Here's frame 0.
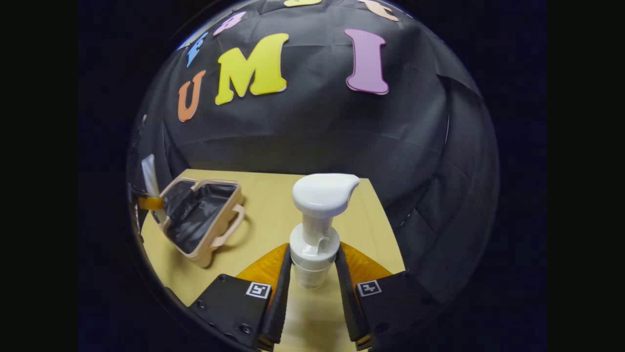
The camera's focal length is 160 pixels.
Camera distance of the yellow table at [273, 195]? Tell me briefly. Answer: Looks like 23.2 in.
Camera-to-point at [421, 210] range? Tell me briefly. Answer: Looks like 30.1 in.
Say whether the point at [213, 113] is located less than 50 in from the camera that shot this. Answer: Yes.
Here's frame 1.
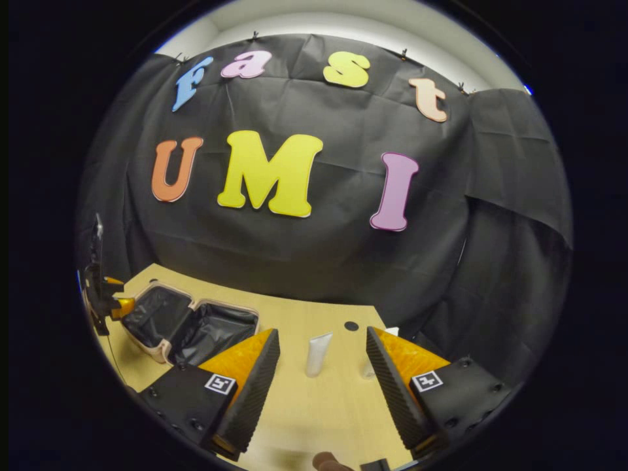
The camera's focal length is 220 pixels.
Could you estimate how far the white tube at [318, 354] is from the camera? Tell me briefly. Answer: About 16.1 in from the camera.
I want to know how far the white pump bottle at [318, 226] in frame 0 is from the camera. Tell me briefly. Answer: Approximately 3.9 in.
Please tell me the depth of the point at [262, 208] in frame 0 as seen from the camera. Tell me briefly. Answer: Around 20.9 in.
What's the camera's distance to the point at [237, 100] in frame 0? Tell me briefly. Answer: Somewhere near 20.2 in.
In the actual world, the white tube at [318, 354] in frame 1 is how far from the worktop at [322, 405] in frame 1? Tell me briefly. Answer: That's roughly 6.9 in.
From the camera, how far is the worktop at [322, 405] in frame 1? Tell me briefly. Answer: About 14.2 in.
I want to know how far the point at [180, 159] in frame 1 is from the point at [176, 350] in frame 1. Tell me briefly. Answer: It comes to 30.4 in.
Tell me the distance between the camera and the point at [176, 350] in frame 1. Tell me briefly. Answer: Roughly 15.9 in from the viewpoint.
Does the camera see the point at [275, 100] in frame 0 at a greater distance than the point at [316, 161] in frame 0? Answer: No.
